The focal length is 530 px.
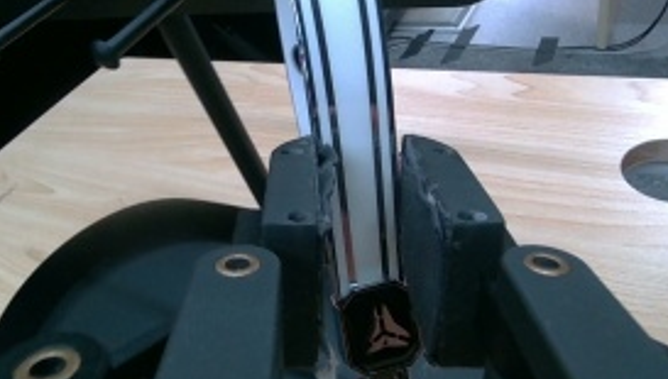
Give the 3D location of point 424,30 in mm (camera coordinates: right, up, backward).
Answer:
(297, 524, -1728)

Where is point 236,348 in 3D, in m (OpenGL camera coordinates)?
(-0.010, -0.017, -0.057)

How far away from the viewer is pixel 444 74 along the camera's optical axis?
16.00 inches

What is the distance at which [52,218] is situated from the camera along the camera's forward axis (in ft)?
1.32

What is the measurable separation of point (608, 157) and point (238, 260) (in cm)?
29.2

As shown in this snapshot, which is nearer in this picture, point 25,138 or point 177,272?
point 177,272

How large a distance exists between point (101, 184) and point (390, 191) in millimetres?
377

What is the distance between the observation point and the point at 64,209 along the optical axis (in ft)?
1.34

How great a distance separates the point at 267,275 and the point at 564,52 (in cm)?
155.2

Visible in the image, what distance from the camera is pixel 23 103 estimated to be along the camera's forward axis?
36.66 inches

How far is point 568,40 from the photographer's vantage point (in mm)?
1485

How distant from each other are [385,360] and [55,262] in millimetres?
285

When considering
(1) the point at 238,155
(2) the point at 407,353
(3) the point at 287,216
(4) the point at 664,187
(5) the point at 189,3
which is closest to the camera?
(3) the point at 287,216

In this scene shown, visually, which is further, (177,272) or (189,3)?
(177,272)

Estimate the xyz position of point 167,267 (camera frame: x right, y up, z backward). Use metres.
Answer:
(-0.102, -0.048, -0.327)

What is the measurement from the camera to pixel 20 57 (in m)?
0.92

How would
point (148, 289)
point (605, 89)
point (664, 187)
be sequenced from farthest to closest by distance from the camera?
point (605, 89), point (148, 289), point (664, 187)

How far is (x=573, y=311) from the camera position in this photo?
0.207ft

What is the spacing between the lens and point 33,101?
0.94 meters

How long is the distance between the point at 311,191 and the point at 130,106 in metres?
0.47

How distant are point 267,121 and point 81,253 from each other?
170 mm

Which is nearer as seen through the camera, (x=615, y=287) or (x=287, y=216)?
(x=287, y=216)

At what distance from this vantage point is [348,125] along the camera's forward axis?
0.311ft
